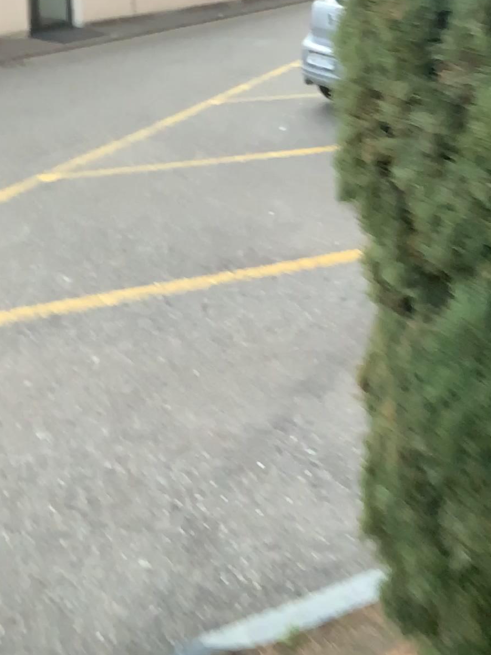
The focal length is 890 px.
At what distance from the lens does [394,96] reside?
1085mm

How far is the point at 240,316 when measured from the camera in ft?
12.6

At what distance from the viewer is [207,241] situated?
15.5 ft

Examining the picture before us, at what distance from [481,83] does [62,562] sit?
184cm

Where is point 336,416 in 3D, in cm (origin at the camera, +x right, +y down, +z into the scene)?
(31, 30, 306)

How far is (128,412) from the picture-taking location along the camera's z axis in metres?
3.10

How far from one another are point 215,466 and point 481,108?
2.02 m

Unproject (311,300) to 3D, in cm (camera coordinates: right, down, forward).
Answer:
(30, -12, 404)

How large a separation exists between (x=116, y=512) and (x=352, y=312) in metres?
1.70

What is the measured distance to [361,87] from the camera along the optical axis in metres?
1.19

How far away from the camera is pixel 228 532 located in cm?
247

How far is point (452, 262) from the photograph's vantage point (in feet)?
3.76

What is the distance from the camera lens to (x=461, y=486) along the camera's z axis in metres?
1.22

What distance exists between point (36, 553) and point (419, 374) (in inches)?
59.1

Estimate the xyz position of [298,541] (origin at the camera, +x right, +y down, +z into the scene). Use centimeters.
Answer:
(15, 57, 244)

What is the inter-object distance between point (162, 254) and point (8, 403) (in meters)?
1.56

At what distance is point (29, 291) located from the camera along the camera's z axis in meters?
4.13
